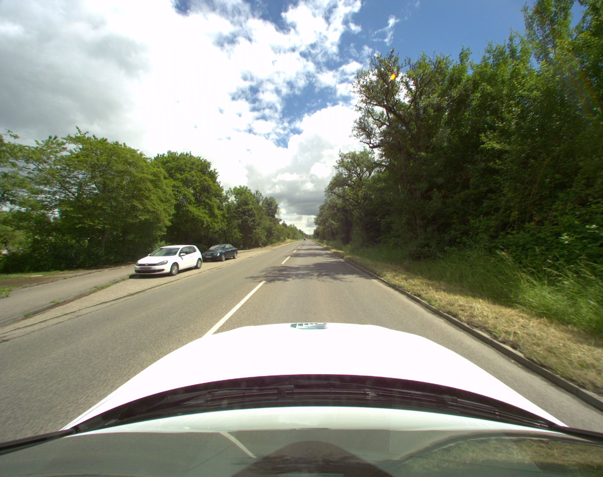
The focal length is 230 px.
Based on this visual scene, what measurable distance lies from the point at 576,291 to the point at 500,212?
4802 millimetres

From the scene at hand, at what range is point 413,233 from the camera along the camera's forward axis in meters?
11.9

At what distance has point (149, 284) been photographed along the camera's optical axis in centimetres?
912

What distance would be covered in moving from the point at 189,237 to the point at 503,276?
40.4 metres

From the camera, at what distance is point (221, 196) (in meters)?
38.8

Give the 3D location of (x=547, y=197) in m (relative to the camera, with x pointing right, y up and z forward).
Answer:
(7.40, 1.20, 6.91)

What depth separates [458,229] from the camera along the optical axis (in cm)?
988

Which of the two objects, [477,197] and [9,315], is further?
[477,197]

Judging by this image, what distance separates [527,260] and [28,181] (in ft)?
86.4

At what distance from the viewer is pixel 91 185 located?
20538mm

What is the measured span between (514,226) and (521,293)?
3.85m

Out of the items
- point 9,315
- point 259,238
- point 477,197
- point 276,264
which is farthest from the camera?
point 259,238

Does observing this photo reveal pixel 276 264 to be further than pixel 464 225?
Yes

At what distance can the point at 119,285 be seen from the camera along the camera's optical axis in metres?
9.08

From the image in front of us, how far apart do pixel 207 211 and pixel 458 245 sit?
31.5 metres

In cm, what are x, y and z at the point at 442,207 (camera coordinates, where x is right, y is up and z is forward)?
(634, 135, 1047)

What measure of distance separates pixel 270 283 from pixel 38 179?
2083 centimetres

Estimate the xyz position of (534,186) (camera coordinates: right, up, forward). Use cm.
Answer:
(683, 150, 673)

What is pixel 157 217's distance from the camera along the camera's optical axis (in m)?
22.5

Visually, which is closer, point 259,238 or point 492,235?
point 492,235

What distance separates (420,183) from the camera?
1023 cm

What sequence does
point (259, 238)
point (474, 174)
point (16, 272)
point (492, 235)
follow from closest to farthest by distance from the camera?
point (492, 235)
point (474, 174)
point (16, 272)
point (259, 238)

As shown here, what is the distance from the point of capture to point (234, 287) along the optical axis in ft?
24.0
